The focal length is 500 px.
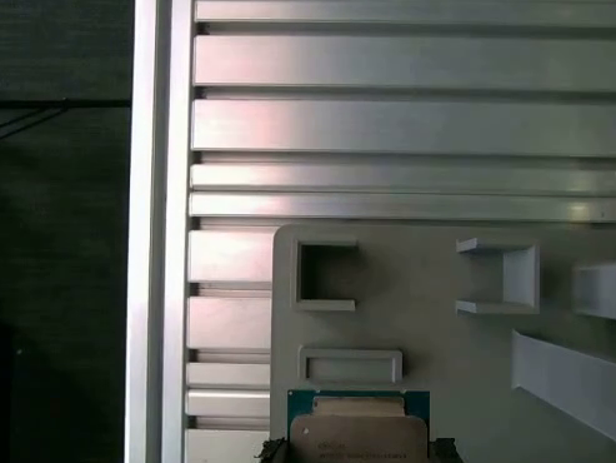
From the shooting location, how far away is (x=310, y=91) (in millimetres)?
308

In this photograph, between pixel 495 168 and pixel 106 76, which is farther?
pixel 106 76

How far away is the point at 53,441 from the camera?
3.724 ft

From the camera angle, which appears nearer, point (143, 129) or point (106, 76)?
point (143, 129)

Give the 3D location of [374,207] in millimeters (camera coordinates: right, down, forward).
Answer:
(40, -14, 298)

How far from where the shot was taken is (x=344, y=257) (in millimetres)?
290

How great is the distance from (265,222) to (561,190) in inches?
7.07

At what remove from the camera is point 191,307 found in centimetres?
30.0

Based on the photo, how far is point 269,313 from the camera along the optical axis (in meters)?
0.296

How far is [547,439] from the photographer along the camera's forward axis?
0.275m

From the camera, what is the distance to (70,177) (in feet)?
3.919

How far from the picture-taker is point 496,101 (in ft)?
0.985

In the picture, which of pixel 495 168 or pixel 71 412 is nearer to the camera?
pixel 495 168

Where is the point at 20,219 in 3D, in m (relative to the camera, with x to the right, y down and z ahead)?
(-0.676, -0.027, 1.189)

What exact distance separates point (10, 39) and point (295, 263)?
1.305m

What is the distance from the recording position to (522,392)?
27.8 centimetres

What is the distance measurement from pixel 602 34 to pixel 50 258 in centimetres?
118.9

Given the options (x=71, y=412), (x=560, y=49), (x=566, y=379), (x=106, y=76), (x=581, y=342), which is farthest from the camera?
(x=106, y=76)

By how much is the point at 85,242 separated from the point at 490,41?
1.087 m

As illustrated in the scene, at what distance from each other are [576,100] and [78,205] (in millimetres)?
1132

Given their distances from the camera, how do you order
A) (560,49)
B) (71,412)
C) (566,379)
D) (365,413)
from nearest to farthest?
(365,413), (566,379), (560,49), (71,412)

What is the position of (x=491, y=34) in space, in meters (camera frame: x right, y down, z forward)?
(0.112, -0.119, 0.303)

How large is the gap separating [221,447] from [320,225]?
0.477ft
